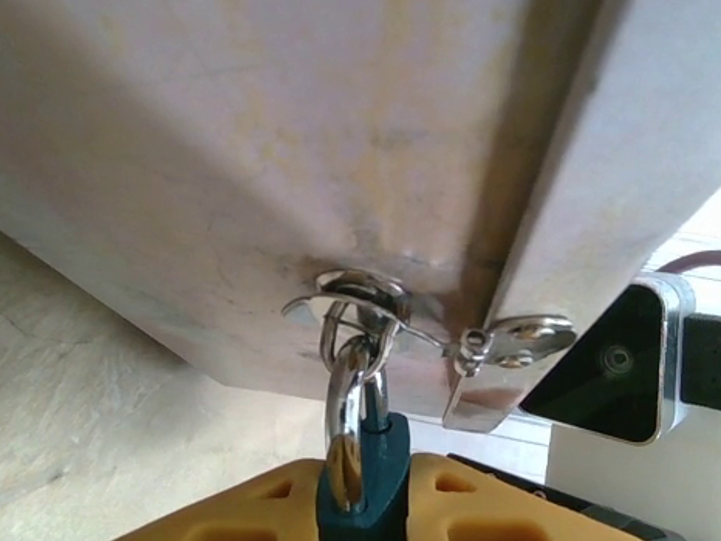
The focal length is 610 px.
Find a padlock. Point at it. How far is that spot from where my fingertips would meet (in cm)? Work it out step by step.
Where the fingertips would meet: at (360, 485), depth ≈ 9.4 cm
Padlock: at (364, 484), depth ≈ 7.7 cm
Forward = object depth - fingertip depth = 7.7 - 9.4 = -1.7 cm
Right of the fingertips ≈ 0.0 cm
Down from the fingertips ≈ -0.6 cm
Straight-line distance = √(forward² + right² + down²) = √((-1.7)² + 0.0² + (-0.6)²) = 1.8 cm
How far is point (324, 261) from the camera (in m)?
0.079
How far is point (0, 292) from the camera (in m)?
0.103
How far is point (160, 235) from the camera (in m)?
0.083
